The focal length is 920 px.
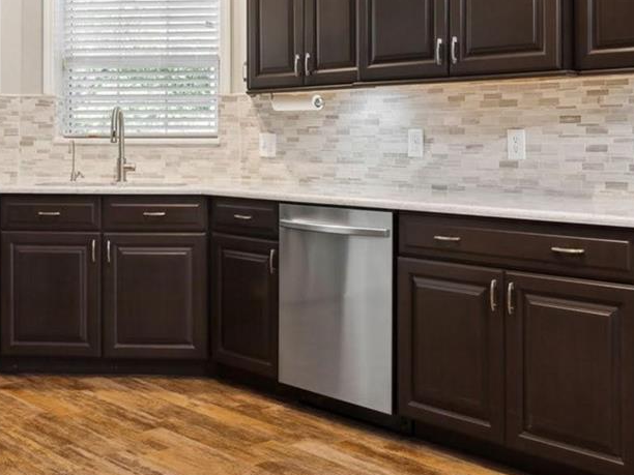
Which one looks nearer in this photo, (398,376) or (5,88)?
(398,376)

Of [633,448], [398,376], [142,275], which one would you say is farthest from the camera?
[142,275]

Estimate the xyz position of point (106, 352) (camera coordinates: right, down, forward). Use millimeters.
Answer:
(-1003, 539, 4355)

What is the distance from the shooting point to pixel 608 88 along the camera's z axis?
350cm

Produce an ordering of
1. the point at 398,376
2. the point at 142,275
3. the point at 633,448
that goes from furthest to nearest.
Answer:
the point at 142,275, the point at 398,376, the point at 633,448

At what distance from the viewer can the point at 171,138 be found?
483 cm

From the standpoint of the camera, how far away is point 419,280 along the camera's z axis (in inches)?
137

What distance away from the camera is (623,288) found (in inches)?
117

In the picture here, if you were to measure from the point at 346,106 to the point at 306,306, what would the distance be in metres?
1.01

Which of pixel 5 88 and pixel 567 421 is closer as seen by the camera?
pixel 567 421

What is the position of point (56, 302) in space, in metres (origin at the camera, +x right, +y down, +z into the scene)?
(-1.24, 0.31, 4.33)

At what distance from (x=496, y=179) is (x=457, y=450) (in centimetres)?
107

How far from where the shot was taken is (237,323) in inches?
166

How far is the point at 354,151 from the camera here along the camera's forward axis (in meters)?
4.32

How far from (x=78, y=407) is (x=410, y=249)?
1.56m

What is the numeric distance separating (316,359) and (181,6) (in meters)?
2.11

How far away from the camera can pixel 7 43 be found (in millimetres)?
4854

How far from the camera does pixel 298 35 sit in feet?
13.4

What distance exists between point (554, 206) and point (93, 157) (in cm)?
248

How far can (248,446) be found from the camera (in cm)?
349

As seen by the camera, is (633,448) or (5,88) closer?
(633,448)

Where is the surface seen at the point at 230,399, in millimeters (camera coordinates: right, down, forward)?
(-386, 695, 4080)

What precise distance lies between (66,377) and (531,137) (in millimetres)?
2366
